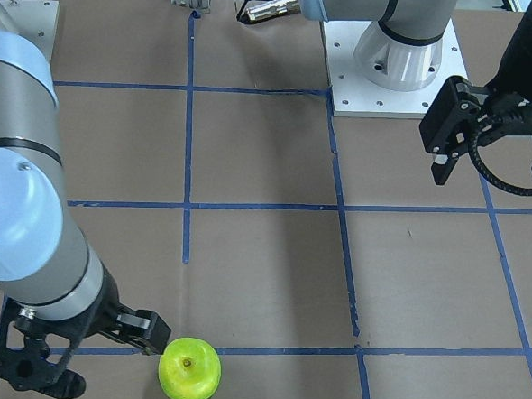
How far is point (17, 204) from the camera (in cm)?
39.2
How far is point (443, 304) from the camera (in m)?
0.906
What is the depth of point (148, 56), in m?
1.126
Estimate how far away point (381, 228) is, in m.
0.966
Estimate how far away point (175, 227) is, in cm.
95.0
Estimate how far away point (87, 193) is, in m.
0.977
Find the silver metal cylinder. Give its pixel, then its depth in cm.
(278, 5), 117.9 cm
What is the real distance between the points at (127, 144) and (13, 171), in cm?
64.0
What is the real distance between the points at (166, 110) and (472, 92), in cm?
67.6
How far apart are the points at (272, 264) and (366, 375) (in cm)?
20.9
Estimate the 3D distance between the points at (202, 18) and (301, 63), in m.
0.207
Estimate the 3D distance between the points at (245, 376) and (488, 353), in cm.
34.0
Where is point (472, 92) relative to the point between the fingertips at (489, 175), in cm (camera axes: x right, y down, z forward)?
-5.0, -4.9, -9.2
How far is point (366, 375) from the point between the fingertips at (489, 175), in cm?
37.7
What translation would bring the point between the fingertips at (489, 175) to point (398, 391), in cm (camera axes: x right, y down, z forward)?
-0.6, 25.0, 28.5
